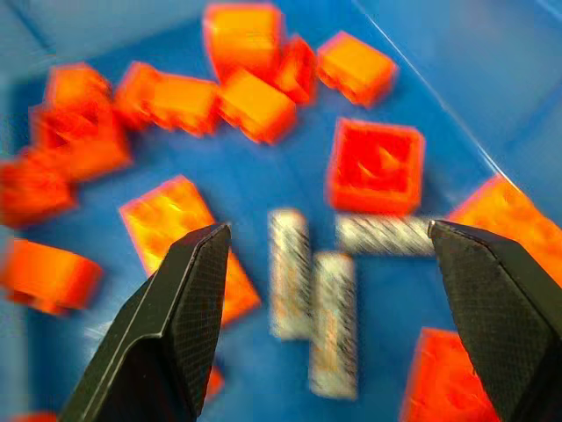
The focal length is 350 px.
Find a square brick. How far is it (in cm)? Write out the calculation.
Pixel: (375, 166)
Edges: (370, 213), (381, 124)
Size in pixels = sqrt((381 - 370)^2 + (213 - 124)^2) = 90 px
Real size: about 3.9 cm
Depth = focal length * real size / size in pixels = 350 * 3.9 / 90 = 15.2 cm
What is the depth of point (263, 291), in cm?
13.9
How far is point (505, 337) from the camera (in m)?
0.067
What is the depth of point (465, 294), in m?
0.083
